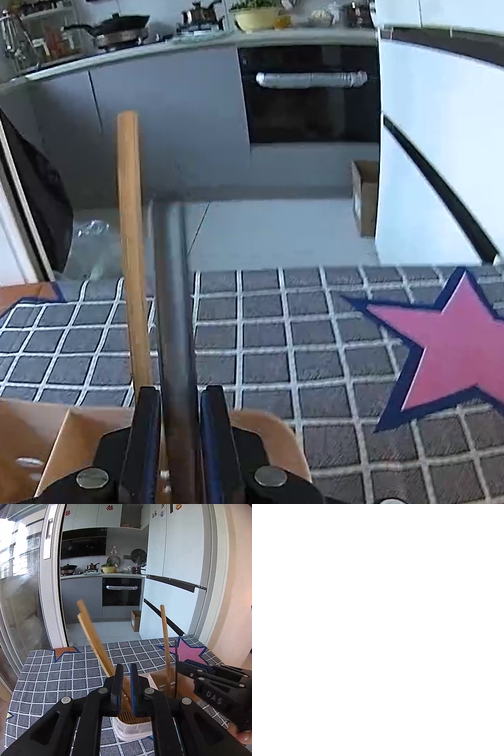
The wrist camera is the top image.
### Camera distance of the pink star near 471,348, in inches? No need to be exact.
It's about 12 in away.

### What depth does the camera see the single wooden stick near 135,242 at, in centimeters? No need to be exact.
I'd say 13 cm.

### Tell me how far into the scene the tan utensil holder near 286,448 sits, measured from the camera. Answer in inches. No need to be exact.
It's 5 in away.

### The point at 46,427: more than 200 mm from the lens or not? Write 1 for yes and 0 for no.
0

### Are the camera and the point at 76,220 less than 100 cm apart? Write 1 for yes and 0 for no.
0

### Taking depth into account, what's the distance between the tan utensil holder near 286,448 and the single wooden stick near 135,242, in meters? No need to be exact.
About 0.08 m apart.

